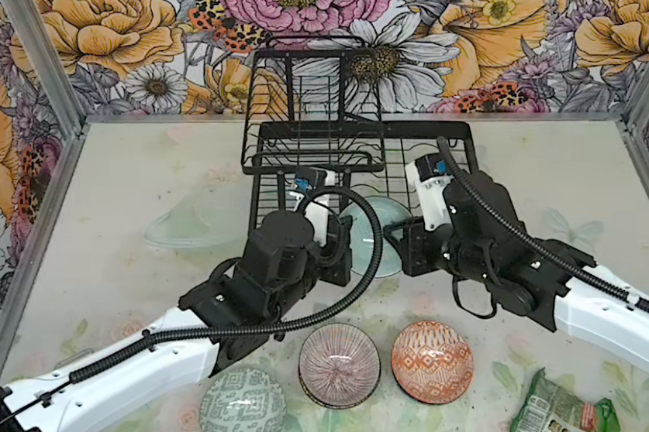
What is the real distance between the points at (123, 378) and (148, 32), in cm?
78.4
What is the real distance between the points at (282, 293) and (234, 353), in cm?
8.4
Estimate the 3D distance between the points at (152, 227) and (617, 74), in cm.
96.6
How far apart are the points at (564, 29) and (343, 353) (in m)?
0.731
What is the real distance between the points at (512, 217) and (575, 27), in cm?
64.8
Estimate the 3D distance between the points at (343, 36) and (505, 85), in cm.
36.2
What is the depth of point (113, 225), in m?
1.071
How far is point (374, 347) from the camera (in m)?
0.845
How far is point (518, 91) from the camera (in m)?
1.241
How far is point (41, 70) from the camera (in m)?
1.139
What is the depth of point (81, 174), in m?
1.149
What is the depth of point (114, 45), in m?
1.141
